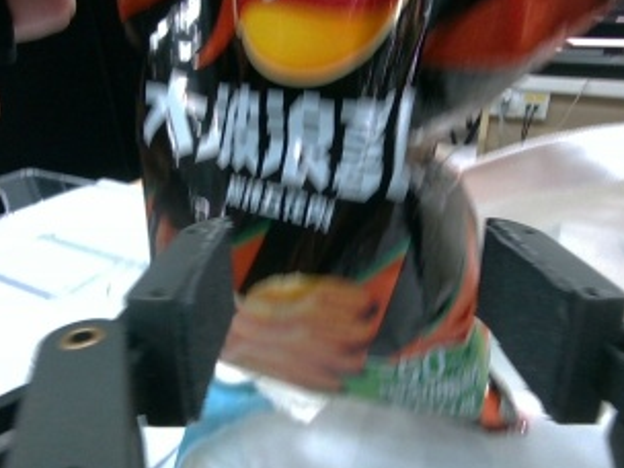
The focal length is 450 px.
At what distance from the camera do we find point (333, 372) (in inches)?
6.00

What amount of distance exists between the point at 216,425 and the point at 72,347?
7.33 inches

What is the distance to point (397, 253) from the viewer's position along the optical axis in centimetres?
13.3

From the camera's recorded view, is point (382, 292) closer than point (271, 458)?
Yes

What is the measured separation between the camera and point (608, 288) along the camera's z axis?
0.07m

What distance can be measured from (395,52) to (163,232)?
0.10 meters

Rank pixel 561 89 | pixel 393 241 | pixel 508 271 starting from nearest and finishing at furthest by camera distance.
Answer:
pixel 508 271
pixel 393 241
pixel 561 89

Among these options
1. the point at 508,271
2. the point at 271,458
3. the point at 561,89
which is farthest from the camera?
the point at 561,89

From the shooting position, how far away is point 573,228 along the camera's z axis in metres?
0.27

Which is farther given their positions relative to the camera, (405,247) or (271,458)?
(271,458)

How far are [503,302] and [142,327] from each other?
6.9cm

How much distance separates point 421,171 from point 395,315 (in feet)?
0.15

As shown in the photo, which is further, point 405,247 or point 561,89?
point 561,89

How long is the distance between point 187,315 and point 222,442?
0.21m

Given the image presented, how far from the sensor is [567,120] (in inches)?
52.32

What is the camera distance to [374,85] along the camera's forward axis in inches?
4.91

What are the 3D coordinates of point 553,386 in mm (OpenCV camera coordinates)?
(42, 26, 75)

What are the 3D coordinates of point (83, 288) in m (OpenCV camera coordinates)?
(-0.217, 0.052, 0.433)

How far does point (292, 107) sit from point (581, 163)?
6.04 inches

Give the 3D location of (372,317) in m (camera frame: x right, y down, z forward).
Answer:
(0.019, 0.026, 0.140)

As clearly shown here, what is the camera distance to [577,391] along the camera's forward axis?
0.238 ft

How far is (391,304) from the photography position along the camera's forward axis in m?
0.14

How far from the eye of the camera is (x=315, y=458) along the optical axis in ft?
0.83
